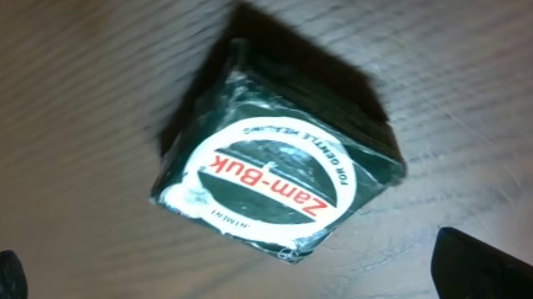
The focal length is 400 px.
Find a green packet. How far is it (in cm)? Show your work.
Position in the image: (282, 158)
Opposite edges: (190, 116), (354, 212)
Size in the image = sqrt((354 - 190)^2 + (212 - 116)^2) = 190 px
Actual size ≈ 6.3 cm
Depth = focal length * actual size / size in the image = 400 * 6.3 / 190 = 13.3 cm
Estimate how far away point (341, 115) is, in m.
0.126
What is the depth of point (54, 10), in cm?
12.8
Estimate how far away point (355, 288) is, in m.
0.198
